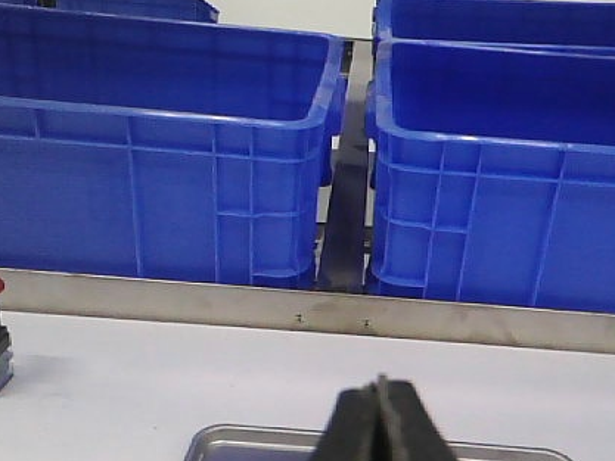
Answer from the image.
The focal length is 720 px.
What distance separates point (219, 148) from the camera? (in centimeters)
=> 55.8 cm
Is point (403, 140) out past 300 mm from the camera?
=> yes
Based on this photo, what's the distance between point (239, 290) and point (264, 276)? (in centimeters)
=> 2.4 cm
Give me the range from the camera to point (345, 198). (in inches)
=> 30.7 in
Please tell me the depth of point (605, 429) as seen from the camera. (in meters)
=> 0.489 m
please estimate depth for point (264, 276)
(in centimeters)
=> 60.9 cm
